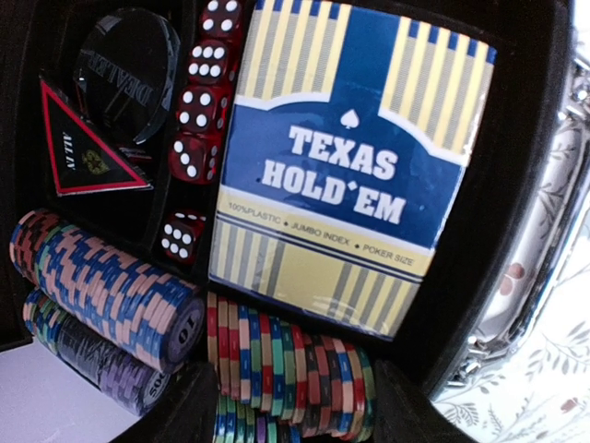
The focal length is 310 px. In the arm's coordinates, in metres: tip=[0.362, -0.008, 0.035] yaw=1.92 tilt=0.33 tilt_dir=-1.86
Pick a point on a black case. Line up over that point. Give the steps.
Black case: at (536, 77)
Where the gripper would land: (293, 376)
Gap right in the picture ≈ 0.060 m
Gap up in the picture ≈ 0.092 m
Picture right, in the arm's axes = (cos(yaw), sin(yaw)) = (cos(1.92), sin(1.92)) = (-0.342, 0.940)
Picture up, in the arm's axes = (-sin(yaw), cos(yaw)) = (-0.940, -0.342)
Move = gap right × picture right + gap up × picture up = 0.060 × (-0.342, 0.940) + 0.092 × (-0.940, -0.342) = (-0.107, 0.025) m
Target = tip + move = (0.362, -0.008) + (-0.107, 0.025) = (0.255, 0.017) m
Distance to move = √((-0.107)² + 0.025²) = 0.110 m
Lined up before the move (within 0.02 m)? 0.110 ≥ 0.02, so no
